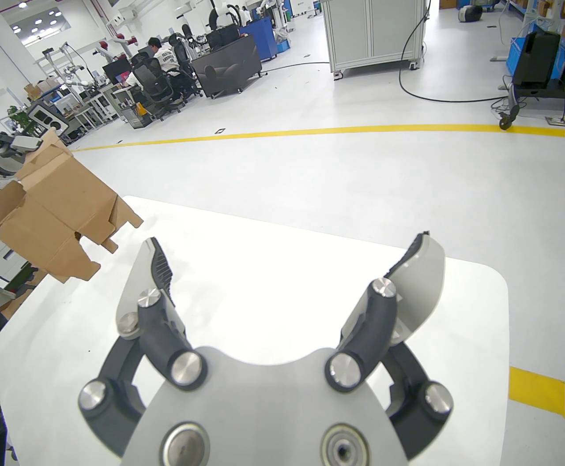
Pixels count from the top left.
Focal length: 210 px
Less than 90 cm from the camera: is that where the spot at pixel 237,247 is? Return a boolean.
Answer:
true
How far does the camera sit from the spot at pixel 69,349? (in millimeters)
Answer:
approximately 398 mm
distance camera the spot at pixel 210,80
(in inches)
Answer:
approximately 109.5 in
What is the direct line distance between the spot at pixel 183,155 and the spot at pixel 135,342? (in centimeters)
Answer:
approximately 256.2 cm
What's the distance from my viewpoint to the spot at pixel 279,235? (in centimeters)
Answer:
approximately 40.9 cm
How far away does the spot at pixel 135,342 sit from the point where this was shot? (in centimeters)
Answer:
approximately 7.4 cm
